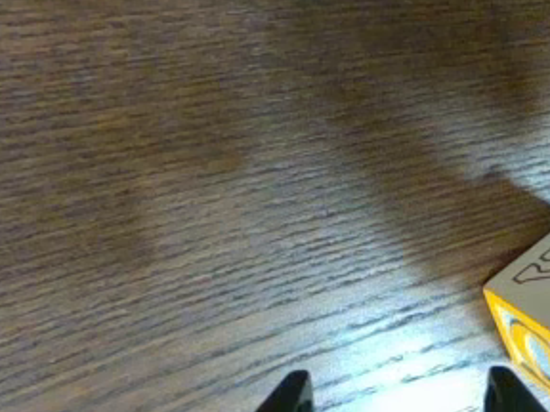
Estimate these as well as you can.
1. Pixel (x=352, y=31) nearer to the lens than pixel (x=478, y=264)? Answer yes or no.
Yes.
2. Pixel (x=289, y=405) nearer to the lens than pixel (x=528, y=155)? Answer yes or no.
Yes.
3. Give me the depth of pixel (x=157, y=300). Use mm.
Roughly 117 mm.
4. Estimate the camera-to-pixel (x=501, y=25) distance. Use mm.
Roughly 122 mm.
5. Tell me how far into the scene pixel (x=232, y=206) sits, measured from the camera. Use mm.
Roughly 116 mm.
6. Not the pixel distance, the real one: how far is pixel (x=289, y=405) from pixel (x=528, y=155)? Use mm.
Roughly 86 mm.
